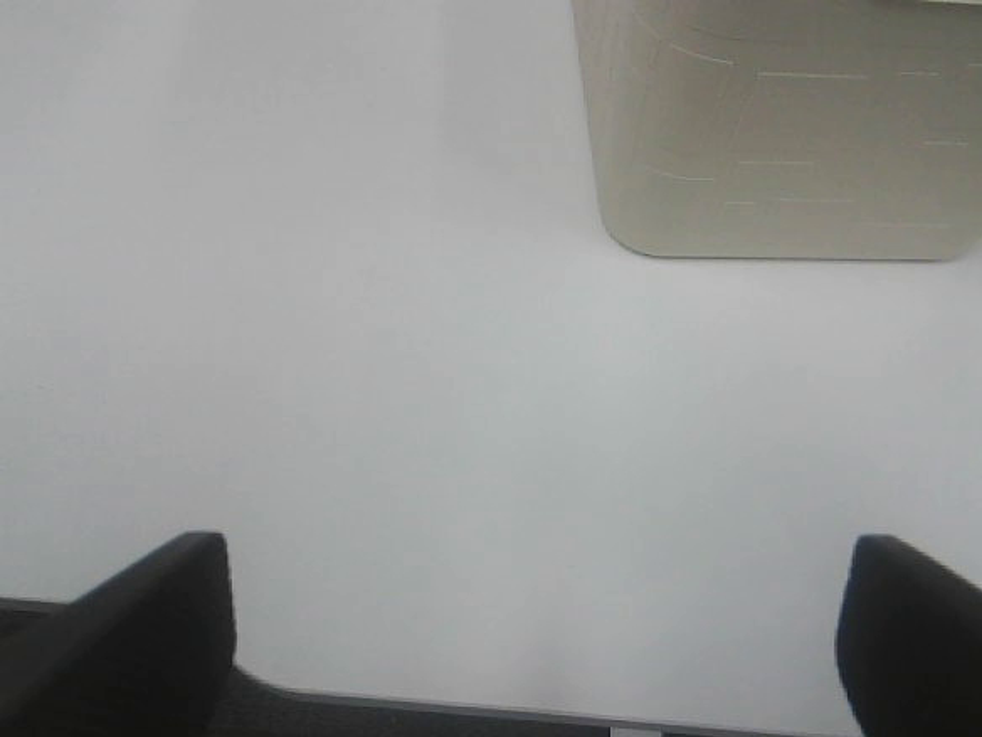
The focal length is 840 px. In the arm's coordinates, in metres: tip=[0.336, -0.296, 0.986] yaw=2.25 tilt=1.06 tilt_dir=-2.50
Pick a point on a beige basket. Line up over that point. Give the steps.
Beige basket: pixel (807, 137)
Going straight down, the gripper lands: below the image
Error right in the image ≈ 0.113 m
Error up in the image ≈ 0.226 m
Image right, in the arm's axes = (cos(yaw), sin(yaw)) = (cos(2.25), sin(2.25)) = (-0.628, 0.778)
Image up, in the arm's axes = (-sin(yaw), cos(yaw)) = (-0.778, -0.628)
Move = error right × image right + error up × image up = 0.113 × (-0.628, 0.778) + 0.226 × (-0.778, -0.628) = (-0.247, -0.054) m
Goal = tip + move = (0.336, -0.296) + (-0.247, -0.054) = (0.089, -0.350) m
Length of the move = √((-0.247)² + (-0.054)²) = 0.253 m
Already lined up (within 0.02 m)? 0.253 ≥ 0.02, so no
